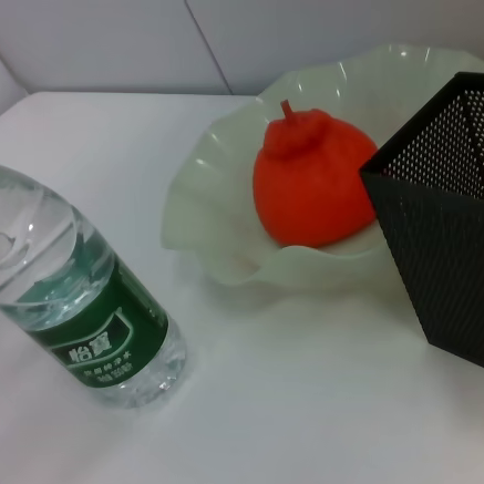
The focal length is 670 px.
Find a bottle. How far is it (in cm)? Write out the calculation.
Position in the image: (90, 321)
Edges: (6, 315), (89, 220)
Size in pixels = sqrt((89 - 6)^2 + (315 - 220)^2) = 126 px
Actual size ≈ 5.9 cm
Distance = focal length * actual size / size in pixels = 670 * 5.9 / 126 = 31.4 cm
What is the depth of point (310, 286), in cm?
38.3
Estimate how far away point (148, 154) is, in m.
0.620
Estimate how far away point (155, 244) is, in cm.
50.2
